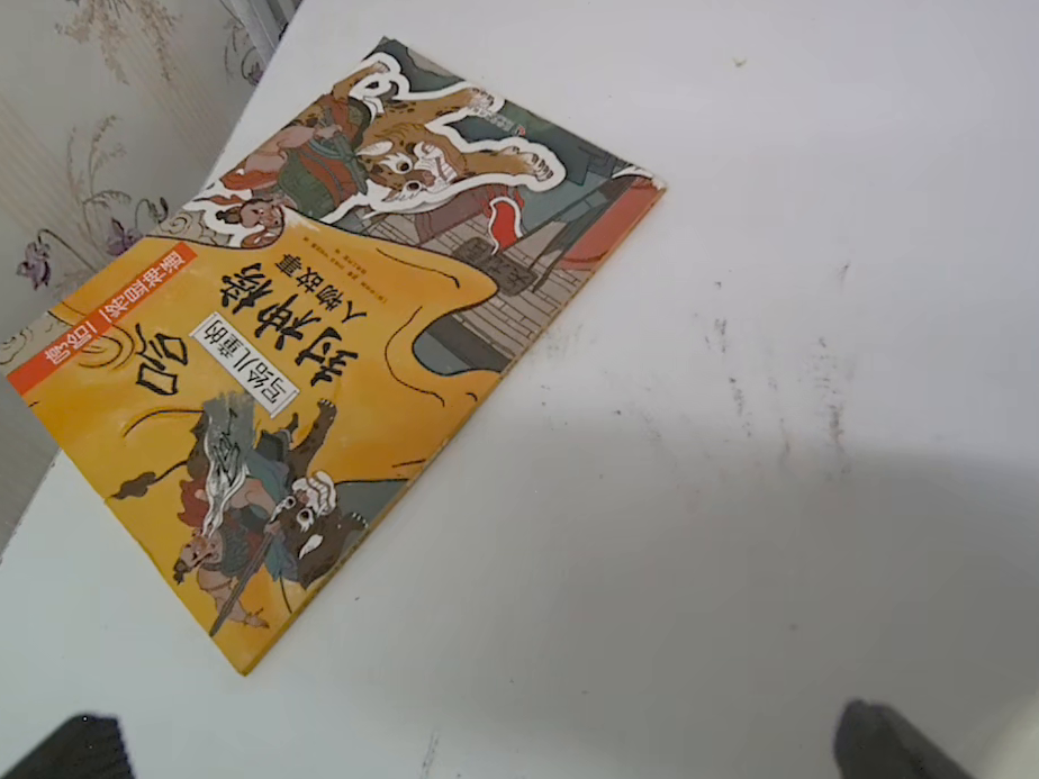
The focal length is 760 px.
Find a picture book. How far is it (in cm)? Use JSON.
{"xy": [267, 365], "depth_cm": 29.6}
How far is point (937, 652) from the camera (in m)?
0.200
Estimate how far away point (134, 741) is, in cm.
23.8
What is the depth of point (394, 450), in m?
0.269
